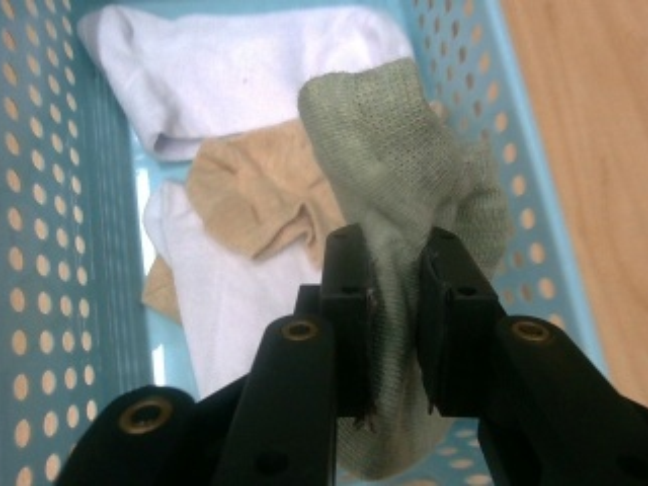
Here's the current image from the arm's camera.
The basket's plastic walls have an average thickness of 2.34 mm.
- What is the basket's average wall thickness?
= 2.34 mm
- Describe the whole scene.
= A light blue plastic basket with rows of holes in its sides sits on a light wood-coloured surface. White and tan fabric items that look like socks lie inside it. In front, two black gripper jaws pinch a greenish-grey knitted sock.
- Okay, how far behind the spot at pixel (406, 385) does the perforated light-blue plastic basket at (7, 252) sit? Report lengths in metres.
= 0.071
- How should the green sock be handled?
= Grip the soft knit firmly but gently, so it neither slips nor snags.
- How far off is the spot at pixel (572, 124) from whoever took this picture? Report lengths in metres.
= 0.275
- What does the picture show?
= A black robotic gripper is holding a greenish-grey sock over a light blue basket with white and tan socks in it.
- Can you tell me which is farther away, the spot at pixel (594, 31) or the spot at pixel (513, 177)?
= spot at pixel (594, 31)
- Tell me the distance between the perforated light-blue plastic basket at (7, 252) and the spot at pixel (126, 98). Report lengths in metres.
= 0.107
